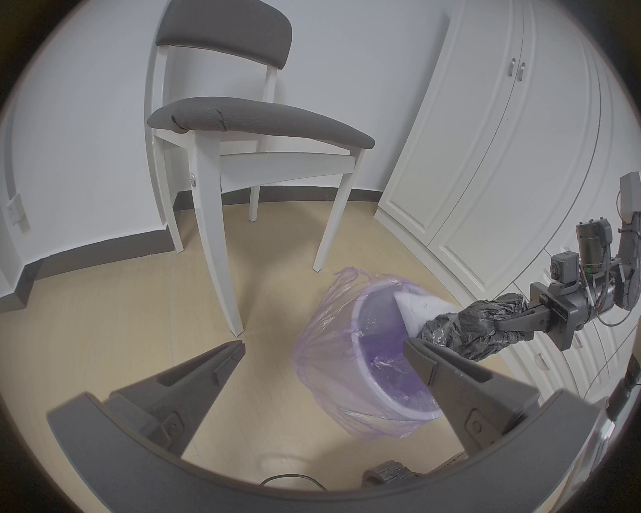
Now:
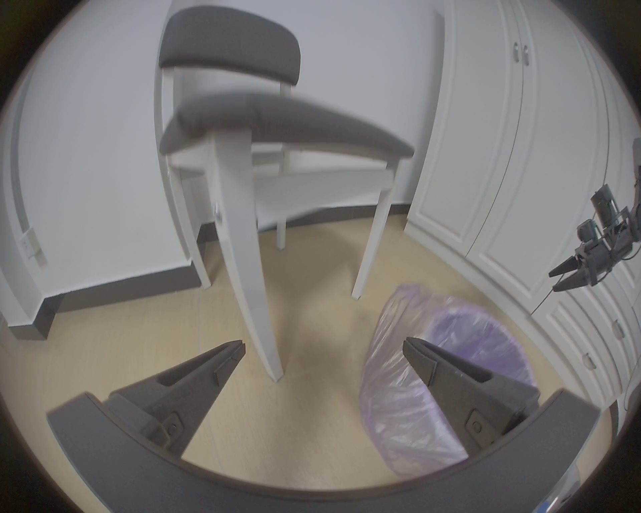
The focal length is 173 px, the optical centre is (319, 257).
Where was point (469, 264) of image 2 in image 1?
[429, 253]
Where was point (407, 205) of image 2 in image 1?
[379, 193]
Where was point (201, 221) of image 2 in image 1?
[179, 189]
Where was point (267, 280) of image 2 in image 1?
[237, 248]
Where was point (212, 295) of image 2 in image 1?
[184, 259]
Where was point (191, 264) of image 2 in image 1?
[166, 228]
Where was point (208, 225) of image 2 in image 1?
[185, 193]
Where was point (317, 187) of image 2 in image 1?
[272, 167]
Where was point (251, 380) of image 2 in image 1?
[215, 336]
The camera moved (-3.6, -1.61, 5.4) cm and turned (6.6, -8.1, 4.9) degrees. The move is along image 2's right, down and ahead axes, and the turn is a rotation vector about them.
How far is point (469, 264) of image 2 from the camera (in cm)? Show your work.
Same point in image 1: (429, 253)
Lens distortion: too large to triangulate
Depth ~ 65.3 cm
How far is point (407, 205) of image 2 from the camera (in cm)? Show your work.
Same point in image 1: (379, 193)
Lens distortion: too large to triangulate
Depth ~ 118.7 cm
